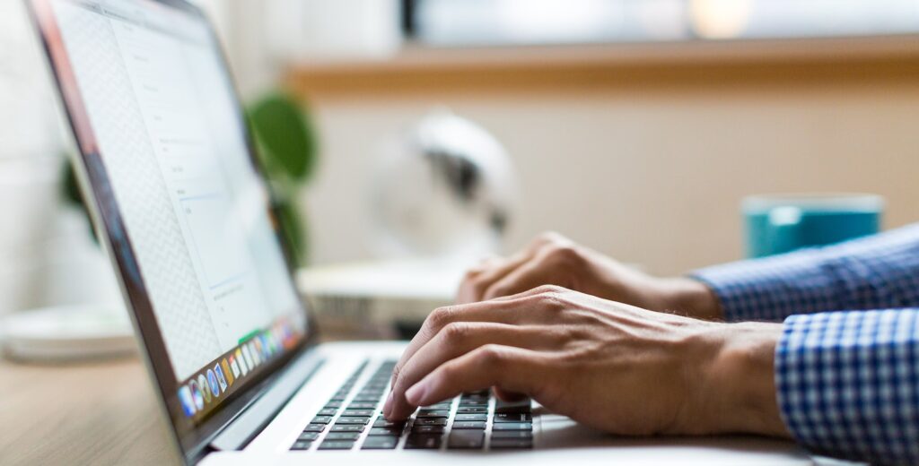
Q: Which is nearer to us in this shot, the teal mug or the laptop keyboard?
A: laptop keyboard
